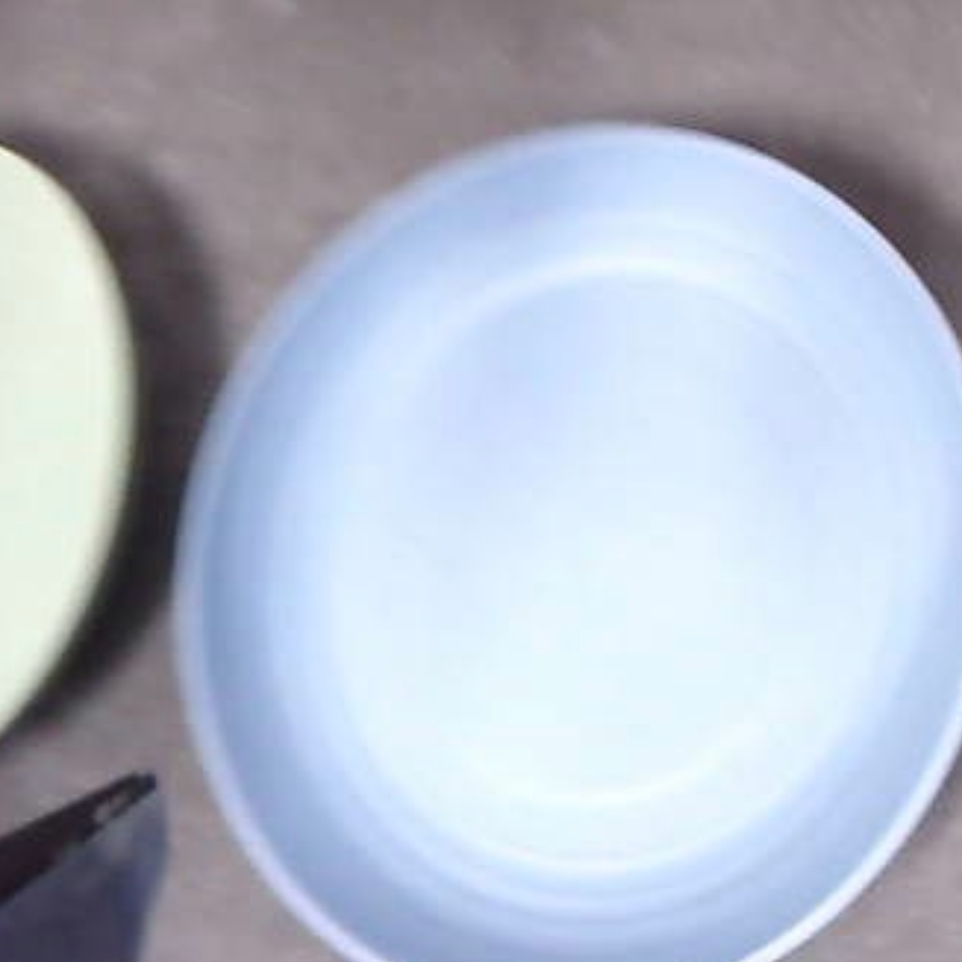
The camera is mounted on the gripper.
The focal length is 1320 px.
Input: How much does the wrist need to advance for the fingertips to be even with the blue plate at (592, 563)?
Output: ~18.2 cm
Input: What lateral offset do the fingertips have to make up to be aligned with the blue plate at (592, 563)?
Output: left by 1.3 cm
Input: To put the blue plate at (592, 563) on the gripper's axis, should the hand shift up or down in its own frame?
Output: down
